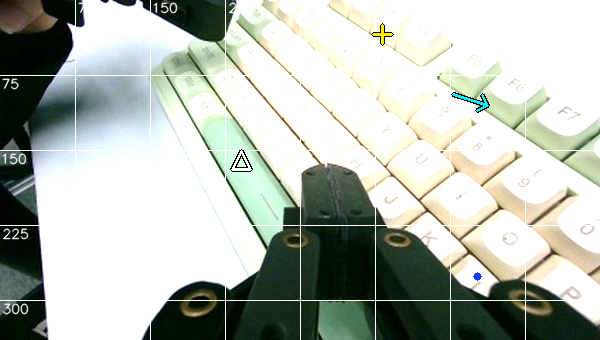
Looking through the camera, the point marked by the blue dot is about 9.2 centimeters away.
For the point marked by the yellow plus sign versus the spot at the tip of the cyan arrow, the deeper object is the point marked by the yellow plus sign.
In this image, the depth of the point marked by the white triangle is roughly 13.6 centimeters.
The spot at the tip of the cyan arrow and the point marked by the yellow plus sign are 6.3 centimeters apart.
